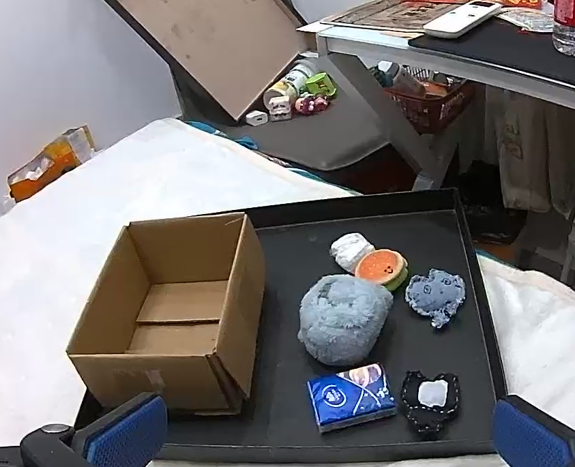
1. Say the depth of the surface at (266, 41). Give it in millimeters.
Approx. 1051 millimeters
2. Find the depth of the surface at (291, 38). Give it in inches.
Approx. 42.8 inches
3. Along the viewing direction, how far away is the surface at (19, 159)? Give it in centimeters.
Approx. 158.1 centimeters
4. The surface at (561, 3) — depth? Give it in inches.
Approx. 16.3 inches
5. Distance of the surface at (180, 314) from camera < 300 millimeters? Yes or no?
No
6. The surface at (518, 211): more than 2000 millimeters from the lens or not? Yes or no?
No
